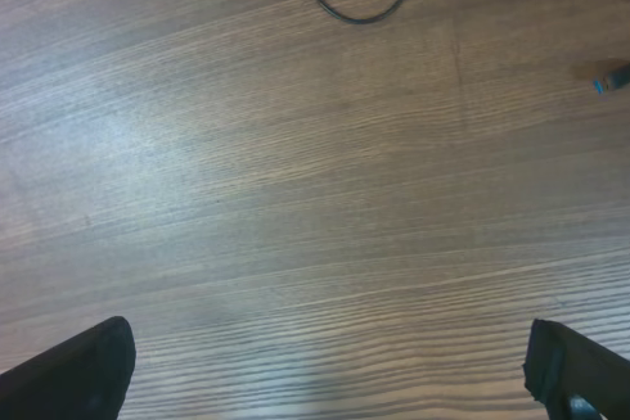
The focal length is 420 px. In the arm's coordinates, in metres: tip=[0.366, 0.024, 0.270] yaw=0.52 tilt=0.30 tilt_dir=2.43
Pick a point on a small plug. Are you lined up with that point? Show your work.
Small plug: pixel (628, 73)
Going straight down, the gripper lands at: (371, 181)
Offset right in the image ≈ 0.203 m
Offset up in the image ≈ 0.091 m
Image right, in the arm's axes = (cos(yaw), sin(yaw)) = (cos(0.52), sin(0.52)) = (0.868, 0.497)
Image up, in the arm's axes = (-sin(yaw), cos(yaw)) = (-0.497, 0.868)
Move = offset right × image right + offset up × image up = 0.203 × (0.868, 0.497) + 0.091 × (-0.497, 0.868) = (0.131, 0.180) m
Target = tip + move = (0.366, 0.024) + (0.131, 0.180) = (0.497, 0.204) m
Length of the move = √(0.131² + 0.180²) = 0.223 m
Lined up (within 0.02 m)? 0.223 ≥ 0.02, so no
